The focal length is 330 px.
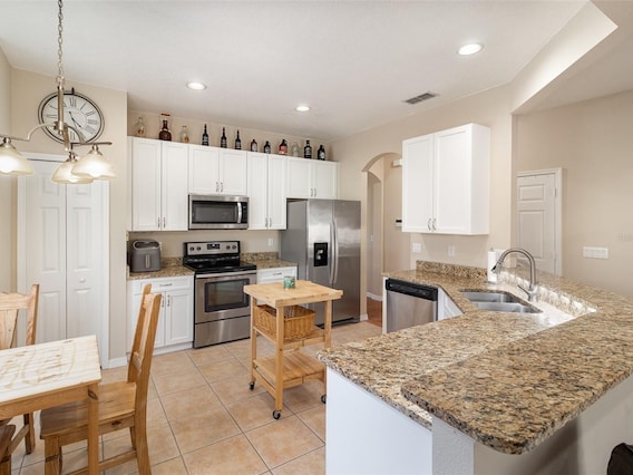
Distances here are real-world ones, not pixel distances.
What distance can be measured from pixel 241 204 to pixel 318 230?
1046mm

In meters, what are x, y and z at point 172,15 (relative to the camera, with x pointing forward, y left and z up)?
(2.01, 0.89, 1.37)

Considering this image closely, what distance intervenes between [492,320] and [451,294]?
2.97ft

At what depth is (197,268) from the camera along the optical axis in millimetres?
3808

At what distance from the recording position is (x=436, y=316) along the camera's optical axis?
296 centimetres

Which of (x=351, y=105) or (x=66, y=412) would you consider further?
(x=351, y=105)

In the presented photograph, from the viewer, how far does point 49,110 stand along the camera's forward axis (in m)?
2.87

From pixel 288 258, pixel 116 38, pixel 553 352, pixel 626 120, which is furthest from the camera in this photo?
pixel 288 258

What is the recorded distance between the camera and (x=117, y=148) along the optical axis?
124 inches

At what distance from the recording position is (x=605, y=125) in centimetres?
353

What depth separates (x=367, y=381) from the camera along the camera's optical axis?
3.31 feet

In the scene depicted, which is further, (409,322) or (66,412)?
(409,322)

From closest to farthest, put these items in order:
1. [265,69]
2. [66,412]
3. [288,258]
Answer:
1. [66,412]
2. [265,69]
3. [288,258]

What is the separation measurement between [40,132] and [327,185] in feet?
11.1

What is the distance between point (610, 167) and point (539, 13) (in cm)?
227

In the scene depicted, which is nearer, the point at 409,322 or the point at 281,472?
the point at 281,472

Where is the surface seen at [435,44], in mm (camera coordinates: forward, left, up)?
(2385, -827, 1357)

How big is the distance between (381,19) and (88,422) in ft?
8.87

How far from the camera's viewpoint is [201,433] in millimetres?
2262

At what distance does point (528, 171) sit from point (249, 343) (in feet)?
13.1

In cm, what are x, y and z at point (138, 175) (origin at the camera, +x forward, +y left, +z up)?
(355, 194, 67)

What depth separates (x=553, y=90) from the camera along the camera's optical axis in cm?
252

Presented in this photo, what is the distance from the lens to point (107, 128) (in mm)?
3111
